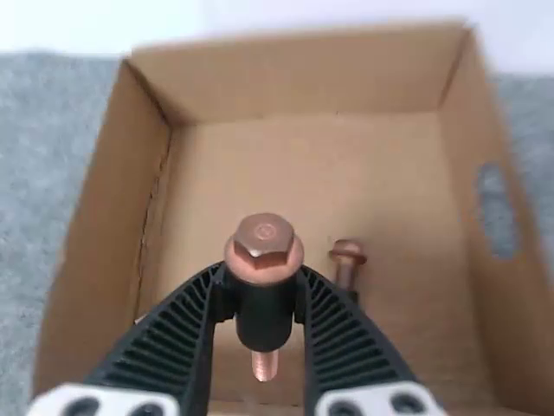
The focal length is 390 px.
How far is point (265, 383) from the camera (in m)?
0.20
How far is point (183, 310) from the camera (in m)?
0.10
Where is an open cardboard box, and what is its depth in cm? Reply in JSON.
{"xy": [303, 70], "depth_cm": 23.1}
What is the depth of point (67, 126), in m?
0.30
